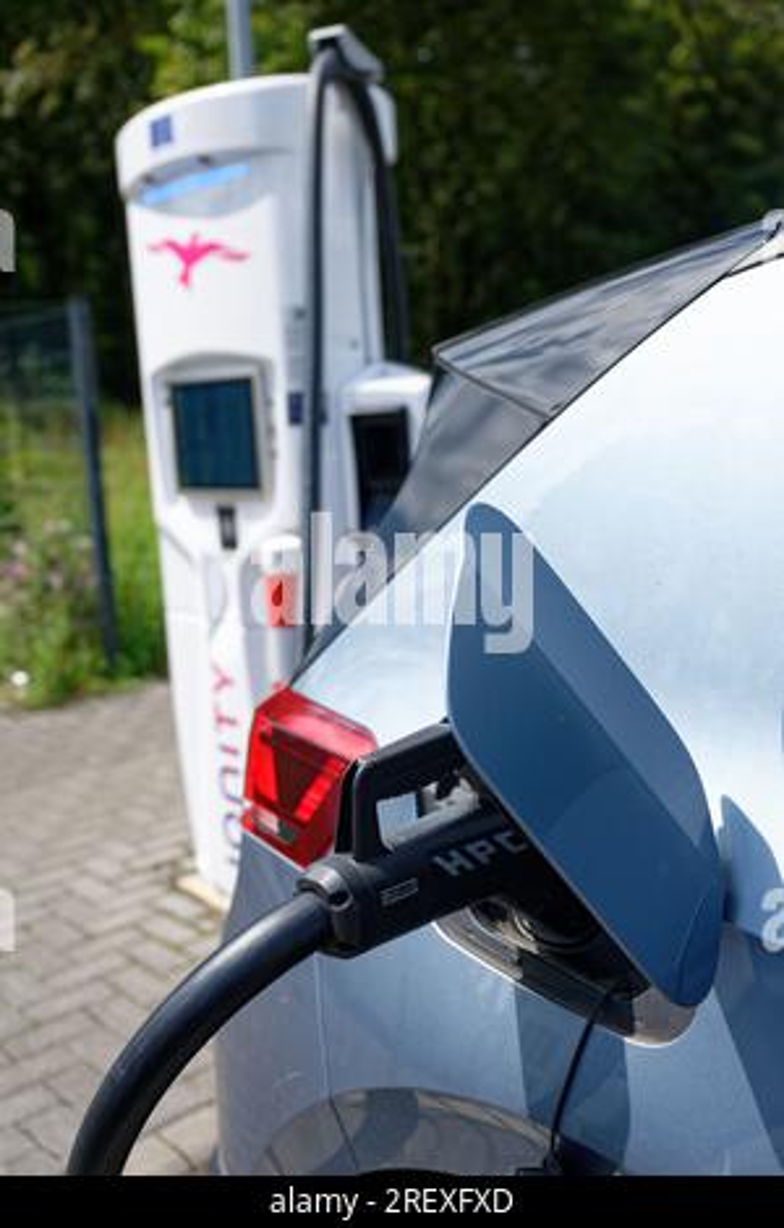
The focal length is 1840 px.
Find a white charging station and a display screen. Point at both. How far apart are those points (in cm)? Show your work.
White charging station: pixel (252, 390), depth ≈ 406.4 cm
Display screen: pixel (215, 435), depth ≈ 417.4 cm
Gap across the image ≈ 12.6 cm
Depth gap = 417.4 − 406.4 = 11.0 cm
Straight-line distance = √(gap across the image² + depth gap²) = √(12.6² + 11.0²) = 16.7 cm
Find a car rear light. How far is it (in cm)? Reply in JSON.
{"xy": [299, 774], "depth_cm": 269.5}
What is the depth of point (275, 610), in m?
4.085
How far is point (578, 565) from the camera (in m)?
2.486
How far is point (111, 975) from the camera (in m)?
4.137
